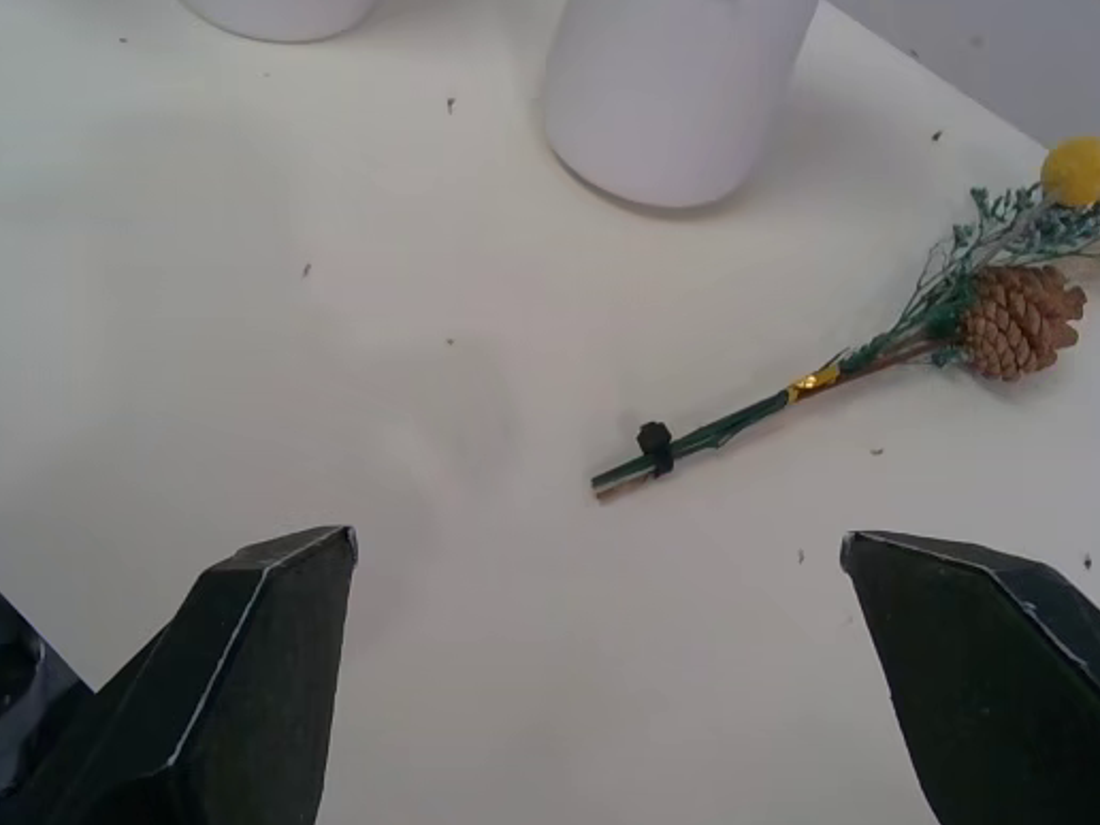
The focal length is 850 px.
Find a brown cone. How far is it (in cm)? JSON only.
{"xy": [1017, 329], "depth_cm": 29.1}
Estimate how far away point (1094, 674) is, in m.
0.065
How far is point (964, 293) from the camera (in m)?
0.298
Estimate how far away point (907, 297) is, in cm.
30.5
